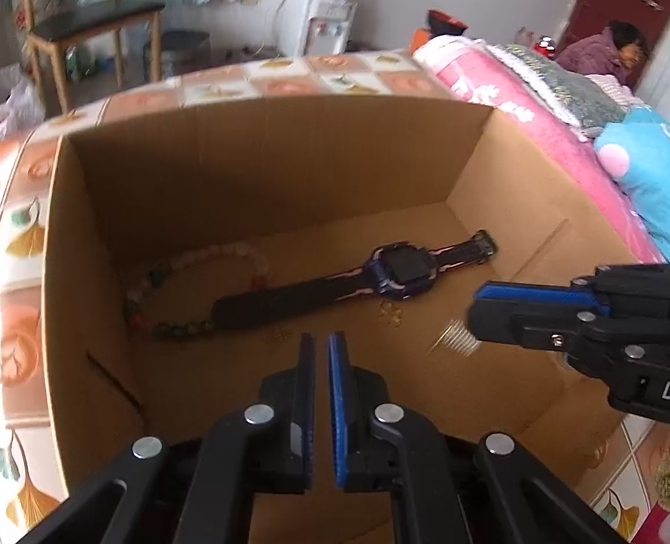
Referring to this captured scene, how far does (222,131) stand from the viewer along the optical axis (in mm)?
175

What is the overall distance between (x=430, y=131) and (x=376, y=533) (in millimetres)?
266

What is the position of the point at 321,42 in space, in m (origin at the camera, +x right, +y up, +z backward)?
(-0.050, 1.086, -1.433)

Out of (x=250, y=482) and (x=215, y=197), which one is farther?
(x=215, y=197)

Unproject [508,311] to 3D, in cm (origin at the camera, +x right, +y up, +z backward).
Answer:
(6.4, -1.5, -11.9)

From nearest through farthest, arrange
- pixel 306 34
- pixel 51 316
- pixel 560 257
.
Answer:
pixel 51 316 → pixel 560 257 → pixel 306 34

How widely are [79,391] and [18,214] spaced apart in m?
0.24

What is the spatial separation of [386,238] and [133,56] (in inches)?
59.71

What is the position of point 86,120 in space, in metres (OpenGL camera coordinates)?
(-0.279, 0.171, -0.302)

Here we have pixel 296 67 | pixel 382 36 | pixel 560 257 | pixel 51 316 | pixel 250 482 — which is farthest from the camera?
pixel 382 36

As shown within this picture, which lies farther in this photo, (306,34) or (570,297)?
(306,34)

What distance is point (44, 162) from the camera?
0.25 metres

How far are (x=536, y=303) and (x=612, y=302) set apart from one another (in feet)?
0.15

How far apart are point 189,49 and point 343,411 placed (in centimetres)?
136.2

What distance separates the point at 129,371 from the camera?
16.4 centimetres

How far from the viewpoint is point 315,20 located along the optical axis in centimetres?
131.6

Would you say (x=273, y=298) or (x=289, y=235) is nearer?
(x=273, y=298)

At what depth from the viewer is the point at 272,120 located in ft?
0.60

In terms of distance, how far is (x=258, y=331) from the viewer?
0.21 m

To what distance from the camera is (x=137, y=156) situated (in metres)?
0.16

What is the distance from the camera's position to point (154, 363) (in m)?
0.19

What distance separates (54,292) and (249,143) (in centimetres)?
13.5

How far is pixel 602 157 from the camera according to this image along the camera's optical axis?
0.42 meters
